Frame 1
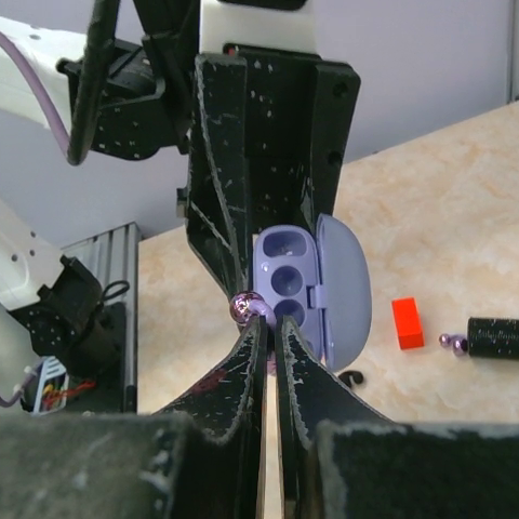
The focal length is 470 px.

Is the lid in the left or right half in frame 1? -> right
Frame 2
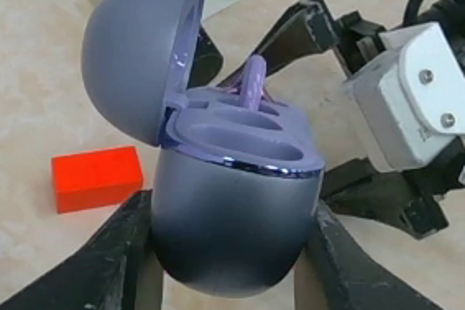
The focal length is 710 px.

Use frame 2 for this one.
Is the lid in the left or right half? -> left
